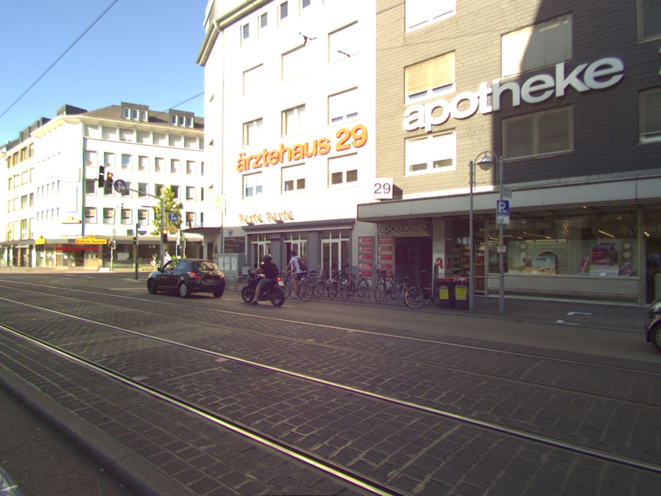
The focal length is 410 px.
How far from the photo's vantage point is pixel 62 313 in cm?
1025

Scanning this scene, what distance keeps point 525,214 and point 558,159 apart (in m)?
2.02

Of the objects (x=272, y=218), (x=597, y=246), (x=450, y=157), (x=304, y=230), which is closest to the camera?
(x=597, y=246)

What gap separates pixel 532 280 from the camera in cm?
1490

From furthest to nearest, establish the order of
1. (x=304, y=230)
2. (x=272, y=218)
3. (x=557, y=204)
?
(x=272, y=218) > (x=304, y=230) > (x=557, y=204)

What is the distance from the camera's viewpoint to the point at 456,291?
43.5 feet

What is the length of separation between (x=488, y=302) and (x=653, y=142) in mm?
6586

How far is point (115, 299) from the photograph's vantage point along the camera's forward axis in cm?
1398

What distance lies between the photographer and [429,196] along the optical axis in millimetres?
17226

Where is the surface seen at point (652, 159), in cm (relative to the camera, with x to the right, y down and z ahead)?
(956, -255, 1293)

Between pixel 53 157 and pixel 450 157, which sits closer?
pixel 450 157

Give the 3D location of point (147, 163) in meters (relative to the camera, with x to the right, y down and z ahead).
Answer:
(-21.50, -9.67, 47.08)

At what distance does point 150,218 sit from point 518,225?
4003cm

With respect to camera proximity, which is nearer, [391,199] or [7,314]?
[7,314]

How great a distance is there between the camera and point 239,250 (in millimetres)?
24653

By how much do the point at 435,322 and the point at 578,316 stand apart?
426 centimetres

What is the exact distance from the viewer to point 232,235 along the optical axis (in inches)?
989

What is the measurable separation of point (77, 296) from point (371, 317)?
11447 mm

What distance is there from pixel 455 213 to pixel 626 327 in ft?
20.7

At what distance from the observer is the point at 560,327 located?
9.91 meters

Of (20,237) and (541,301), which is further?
(20,237)

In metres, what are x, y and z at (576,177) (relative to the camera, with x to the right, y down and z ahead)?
(8.03, -2.24, 14.07)

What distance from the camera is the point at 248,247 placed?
24.2m
